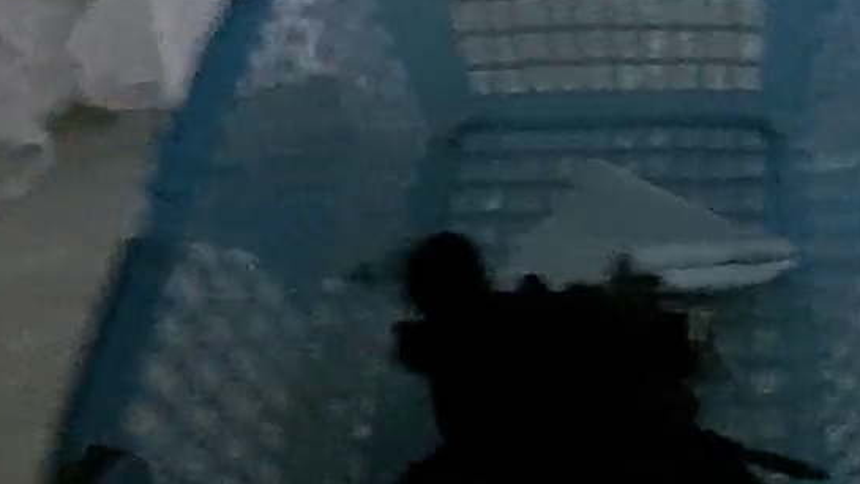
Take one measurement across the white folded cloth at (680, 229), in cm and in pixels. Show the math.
Actual size ≈ 8.8 cm
Edges: (537, 221), (782, 236)
Size in the image = √((782 − 537)² + (236 − 221)²) = 245 px
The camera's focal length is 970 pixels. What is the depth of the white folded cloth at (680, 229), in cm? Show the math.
Depth = focal length × actual size / size in the image = 970 × 8.8 / 245 = 34.8 cm
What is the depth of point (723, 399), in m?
0.30
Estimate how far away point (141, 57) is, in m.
0.39
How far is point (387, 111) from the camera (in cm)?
32.8
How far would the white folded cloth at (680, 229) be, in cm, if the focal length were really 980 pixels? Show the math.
Depth = focal length × actual size / size in the image = 980 × 8.8 / 245 = 35.2 cm
